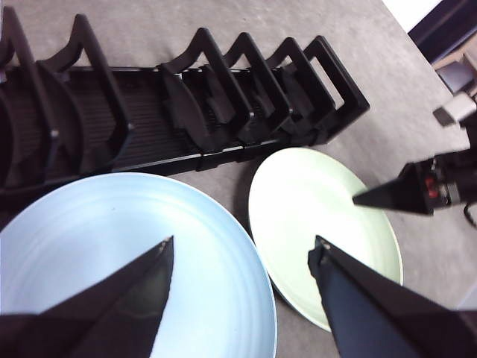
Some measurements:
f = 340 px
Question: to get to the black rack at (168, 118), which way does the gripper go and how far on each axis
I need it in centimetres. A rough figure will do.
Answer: left 8; up 1; forward 23

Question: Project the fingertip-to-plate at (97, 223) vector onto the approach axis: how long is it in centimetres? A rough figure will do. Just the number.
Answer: 13

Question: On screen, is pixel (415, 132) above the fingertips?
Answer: yes

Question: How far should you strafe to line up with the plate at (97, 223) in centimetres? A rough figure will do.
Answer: left 11

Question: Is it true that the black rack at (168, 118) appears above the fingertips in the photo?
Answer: yes

